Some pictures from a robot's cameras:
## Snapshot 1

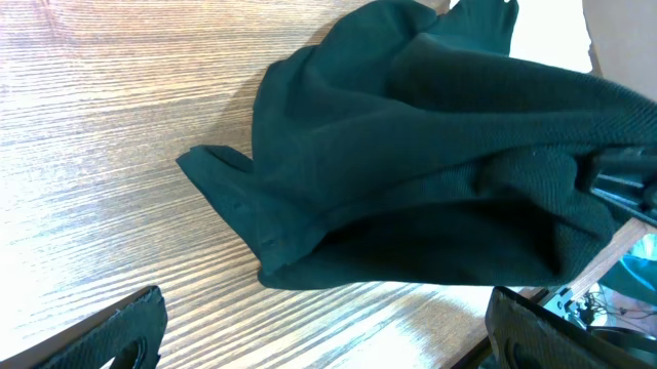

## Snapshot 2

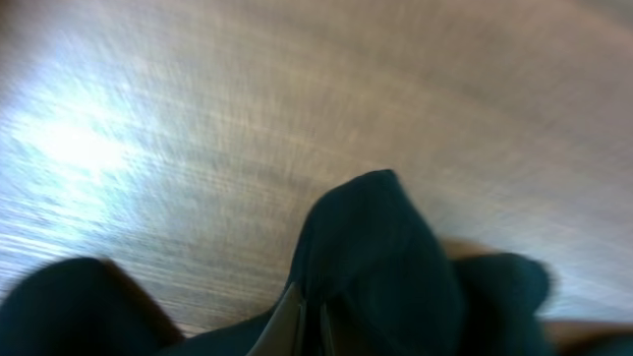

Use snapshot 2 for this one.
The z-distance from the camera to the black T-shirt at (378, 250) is 15.5 centimetres.
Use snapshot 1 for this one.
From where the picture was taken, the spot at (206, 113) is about 28.8 centimetres away.
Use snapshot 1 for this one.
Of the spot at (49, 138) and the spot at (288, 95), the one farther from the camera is the spot at (288, 95).
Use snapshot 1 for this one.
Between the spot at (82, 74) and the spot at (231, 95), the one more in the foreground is the spot at (82, 74).
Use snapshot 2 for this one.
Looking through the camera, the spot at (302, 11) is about 16.8 centimetres away.
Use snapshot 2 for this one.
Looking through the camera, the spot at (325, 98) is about 16.5 centimetres away.
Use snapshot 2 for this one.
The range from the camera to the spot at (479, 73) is 18.6 centimetres.
